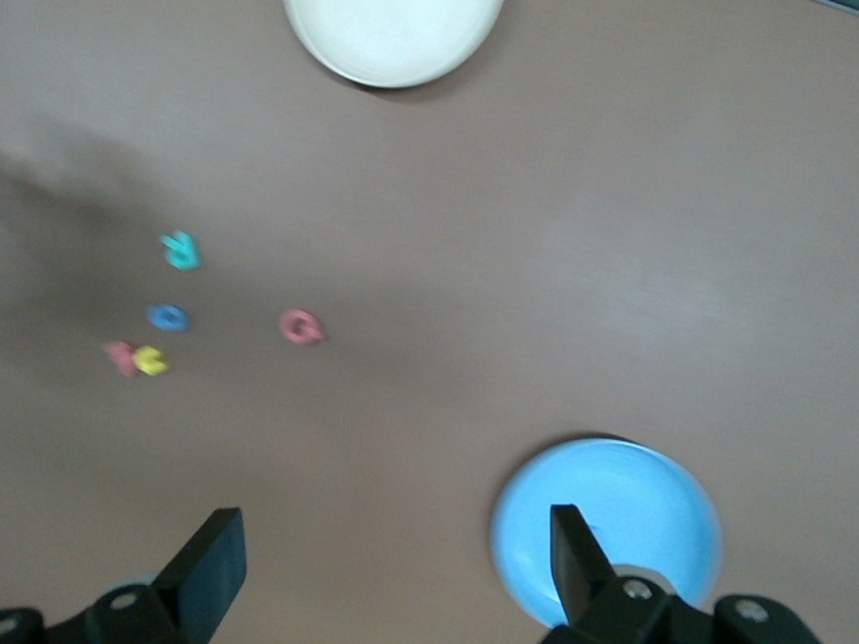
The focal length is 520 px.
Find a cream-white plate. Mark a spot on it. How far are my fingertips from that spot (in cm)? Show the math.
Where the fingertips would meet: at (398, 513), depth ≈ 16.4 cm
Cream-white plate: at (393, 34), depth ≈ 48.0 cm
Ahead = object depth - fingertip depth = 48.0 - 16.4 = 31.6 cm
Right of the fingertips ≈ -2.5 cm
Down from the fingertips ≈ -33.0 cm
Total distance = sqrt(ahead^2 + right^2 + down^2) = sqrt(31.6^2 + (-2.5)^2 + (-33.0)^2) = 45.8 cm
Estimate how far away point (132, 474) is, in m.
0.554
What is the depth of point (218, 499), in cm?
54.5
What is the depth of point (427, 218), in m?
0.496
